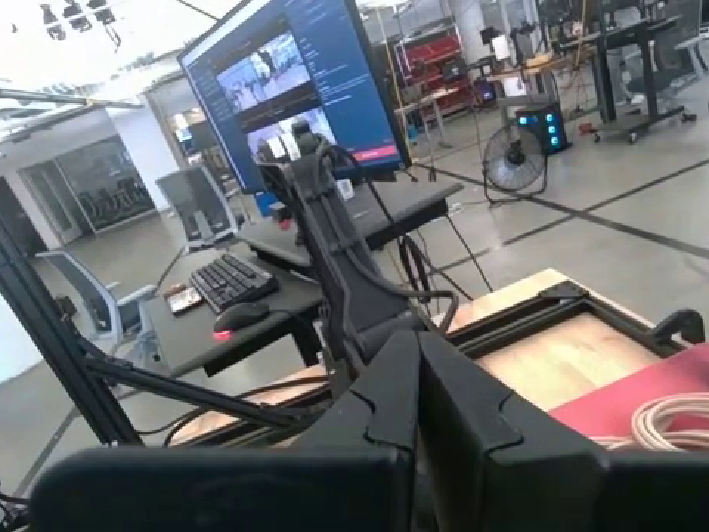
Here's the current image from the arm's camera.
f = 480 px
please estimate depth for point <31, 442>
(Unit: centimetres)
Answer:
292.4 cm
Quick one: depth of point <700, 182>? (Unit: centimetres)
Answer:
320.0 cm
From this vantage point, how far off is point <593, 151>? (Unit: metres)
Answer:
4.592 m
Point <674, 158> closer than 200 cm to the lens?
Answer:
nope
